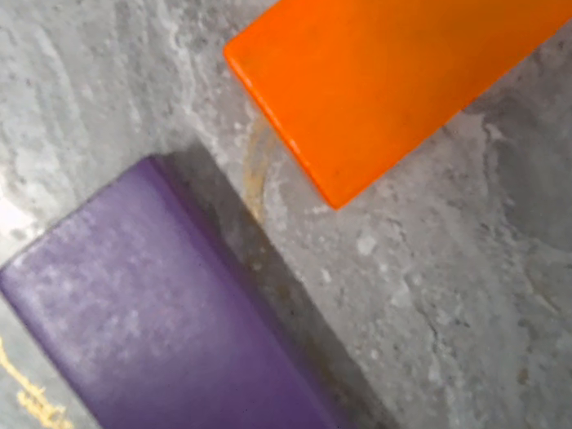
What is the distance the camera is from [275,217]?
96mm

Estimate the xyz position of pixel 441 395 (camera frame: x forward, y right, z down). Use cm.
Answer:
(10.1, 2.9, 3.1)

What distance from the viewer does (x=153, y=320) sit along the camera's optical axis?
8.2 centimetres

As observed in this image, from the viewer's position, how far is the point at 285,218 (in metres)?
0.096

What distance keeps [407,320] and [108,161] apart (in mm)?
58

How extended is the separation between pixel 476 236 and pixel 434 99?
29 millimetres

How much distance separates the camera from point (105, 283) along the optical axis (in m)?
0.081

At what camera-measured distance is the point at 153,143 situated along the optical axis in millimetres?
94

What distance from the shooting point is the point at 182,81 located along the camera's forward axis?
9.3 centimetres

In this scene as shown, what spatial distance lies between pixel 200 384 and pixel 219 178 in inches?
1.26

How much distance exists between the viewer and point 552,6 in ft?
0.268

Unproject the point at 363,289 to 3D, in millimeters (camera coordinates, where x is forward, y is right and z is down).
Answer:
(98, 14, 12)

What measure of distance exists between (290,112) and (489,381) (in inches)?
2.37

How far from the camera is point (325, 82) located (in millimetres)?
81
